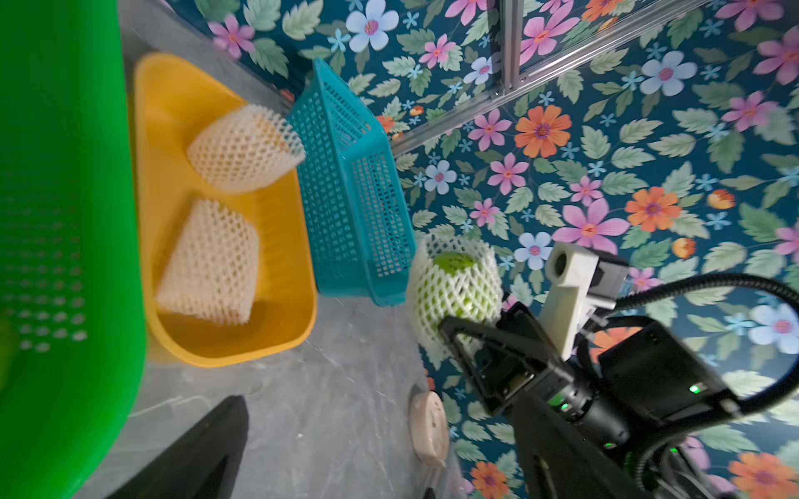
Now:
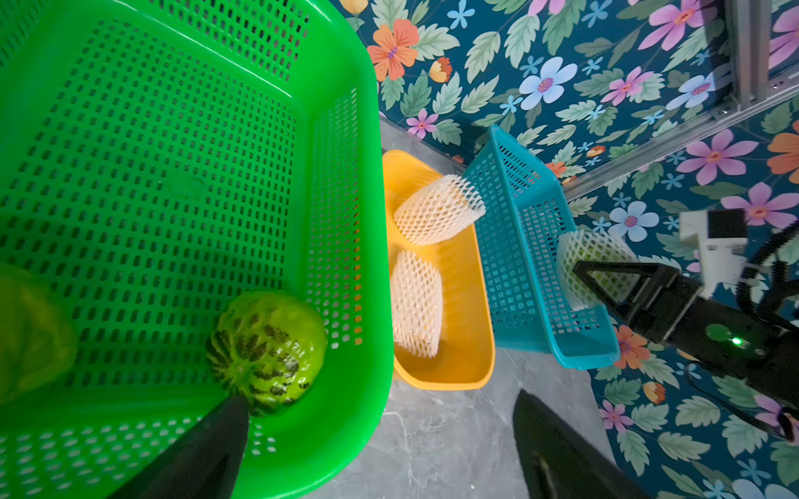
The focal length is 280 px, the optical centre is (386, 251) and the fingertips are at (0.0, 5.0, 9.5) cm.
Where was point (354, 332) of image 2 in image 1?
[73, 324]
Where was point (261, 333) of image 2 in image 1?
out of view
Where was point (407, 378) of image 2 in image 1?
[200, 362]
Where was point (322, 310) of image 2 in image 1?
[18, 297]
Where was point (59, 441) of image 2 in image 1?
out of view
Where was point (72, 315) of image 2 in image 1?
out of view
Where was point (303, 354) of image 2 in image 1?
out of view
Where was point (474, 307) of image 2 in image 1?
[297, 261]
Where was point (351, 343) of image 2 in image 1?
[70, 340]
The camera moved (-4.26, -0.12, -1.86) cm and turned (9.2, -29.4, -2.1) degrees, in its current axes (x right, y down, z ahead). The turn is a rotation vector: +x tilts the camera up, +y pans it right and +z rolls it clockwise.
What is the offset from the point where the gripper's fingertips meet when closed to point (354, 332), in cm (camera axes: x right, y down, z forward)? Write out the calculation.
Same point in image 1: (73, 324)
Lens distortion: small
Without the rotation = (73, 324) rotated by (-9.2, 29.4, 2.1) degrees = (282, 338)
Disparity in x = 282 - 354 = -72 px
Pixels from centre = 282 - 386 = -104 px
Depth = (focal length * move right - pixels from centre * move ahead) / disparity = (280 * (-4.26) - (-104) * (-1.86)) / (-72) = (-1192.8 - 193.44) / (-72) = -1386.24 / (-72) = 19.3 cm
Right of the camera: about -2.2 cm
Down from the camera: about 5.3 cm
From the fingertips = (right, down, depth) - fingertips = (-2.2, 5.3, 19.3) - (0.0, 5.0, 9.5) = (-2.2, 0.3, 9.8) cm
Would closing now pinch that exact spot? no
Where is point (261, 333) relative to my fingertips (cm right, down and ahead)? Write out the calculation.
Same point in image 1: out of view, so can't triangulate
Estimated depth: about 16.2 cm
Right of the camera: about -7.2 cm
Down from the camera: about 4.5 cm
From the fingertips = (right, down, depth) - fingertips = (-7.2, 4.5, 16.2) - (0.0, 5.0, 9.5) = (-7.2, -0.5, 6.7) cm
Would closing now pinch that exact spot? no
